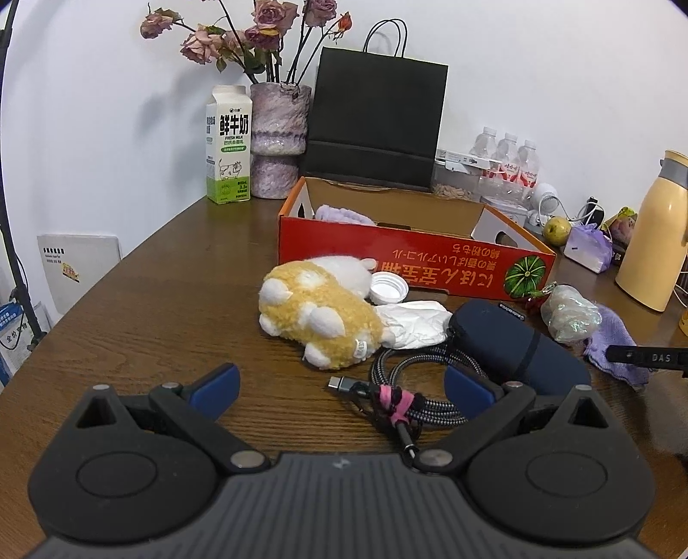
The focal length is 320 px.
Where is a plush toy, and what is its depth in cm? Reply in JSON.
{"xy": [304, 305], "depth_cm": 21.9}
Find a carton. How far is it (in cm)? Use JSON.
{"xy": [228, 111], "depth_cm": 49.1}
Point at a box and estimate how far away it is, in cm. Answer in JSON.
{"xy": [457, 247], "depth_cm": 31.8}
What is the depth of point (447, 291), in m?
0.348
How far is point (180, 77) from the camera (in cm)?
57.3
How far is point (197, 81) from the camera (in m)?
0.584
